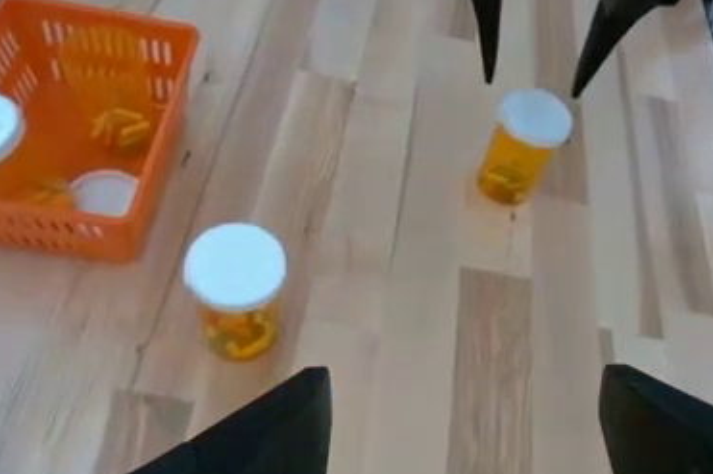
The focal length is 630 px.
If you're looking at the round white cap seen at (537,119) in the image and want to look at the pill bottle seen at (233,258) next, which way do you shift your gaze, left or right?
Left
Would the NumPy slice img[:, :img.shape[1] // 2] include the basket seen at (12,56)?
Yes
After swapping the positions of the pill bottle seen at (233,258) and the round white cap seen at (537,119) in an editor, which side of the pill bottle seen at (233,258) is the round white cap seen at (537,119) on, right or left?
Left
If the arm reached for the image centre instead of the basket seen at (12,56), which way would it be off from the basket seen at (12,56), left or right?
Right
